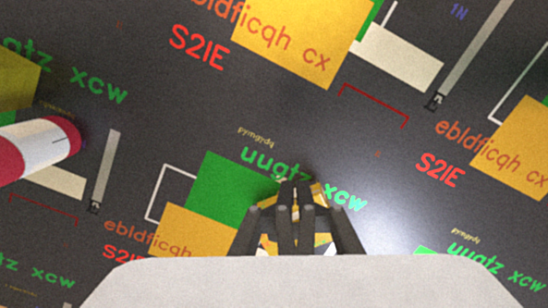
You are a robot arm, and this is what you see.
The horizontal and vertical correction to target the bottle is 239 mm to the left and 7 mm up.
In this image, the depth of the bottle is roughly 223 mm.
